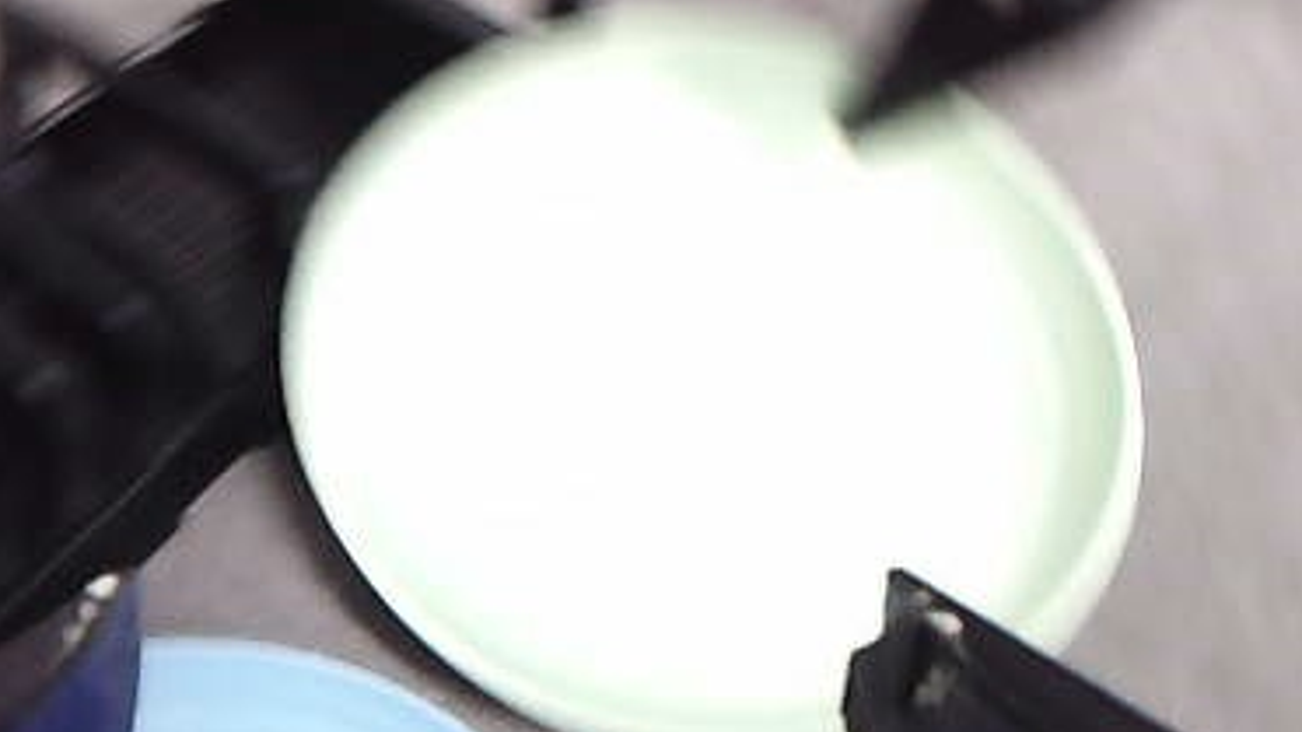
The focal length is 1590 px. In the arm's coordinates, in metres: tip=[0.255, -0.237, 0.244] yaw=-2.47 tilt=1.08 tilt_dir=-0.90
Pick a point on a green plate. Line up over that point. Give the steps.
Green plate: at (659, 358)
Where the gripper would land: below the image
Offset right in the image ≈ 0.040 m
Offset up in the image ≈ 0.212 m
Image right, in the arm's axes = (cos(yaw), sin(yaw)) = (cos(-2.47), sin(-2.47)) = (-0.783, -0.622)
Image up, in the arm's axes = (-sin(yaw), cos(yaw)) = (0.622, -0.783)
Move = offset right × image right + offset up × image up = 0.040 × (-0.783, -0.622) + 0.212 × (0.622, -0.783) = (0.101, -0.191) m
Goal = tip + move = (0.255, -0.237) + (0.101, -0.191) = (0.356, -0.428) m
Length of the move = √(0.101² + (-0.191)²) = 0.216 m
Lined up before moving (within 0.02 m)? 0.216 ≥ 0.02, so no
